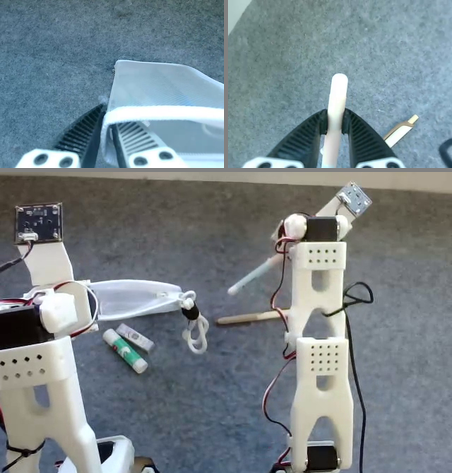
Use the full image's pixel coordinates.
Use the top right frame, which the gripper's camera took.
- please estimate depth for the point at 236,59
Reply in plain English.
- The image puts the point at 236,59 at a depth of 276mm.
- How far is the beige pen @ 401,131 from where the picture was taken? Reply in plain English.
- The range from the camera to the beige pen @ 401,131 is 184mm.
- Is the point at 299,150 less than 200mm out from the lens?
- Yes.
- Find the depth of the point at 370,29. Reply in plain English.
- In this image, the depth of the point at 370,29 is roughly 193mm.
- Along the viewing direction, how far away is the point at 303,42? Reply in plain English.
- The point at 303,42 appears at a camera distance of 227mm.
- What distance is the point at 256,40 from the camera at? Reply in plain English.
- The depth of the point at 256,40 is 255mm.
